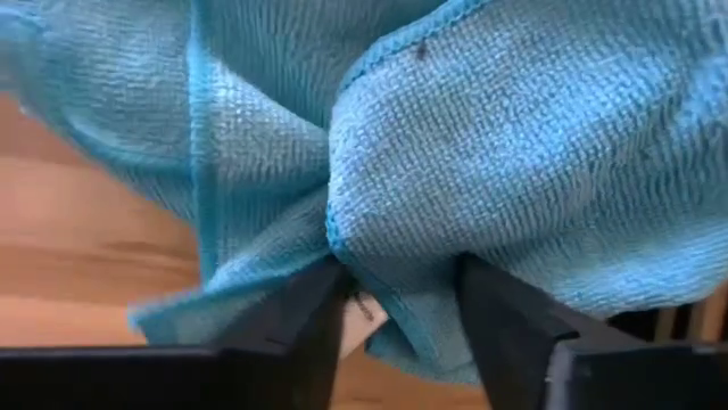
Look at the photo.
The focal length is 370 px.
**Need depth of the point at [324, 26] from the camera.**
0.09 meters

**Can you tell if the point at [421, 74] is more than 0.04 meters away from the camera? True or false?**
true

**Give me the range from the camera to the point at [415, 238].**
0.09 meters

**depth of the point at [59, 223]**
0.12 meters

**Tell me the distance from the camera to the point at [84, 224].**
0.12 meters

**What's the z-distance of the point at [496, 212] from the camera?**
0.09 meters

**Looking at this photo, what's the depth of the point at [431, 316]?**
0.10 meters

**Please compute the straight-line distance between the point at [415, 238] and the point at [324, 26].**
0.06 meters

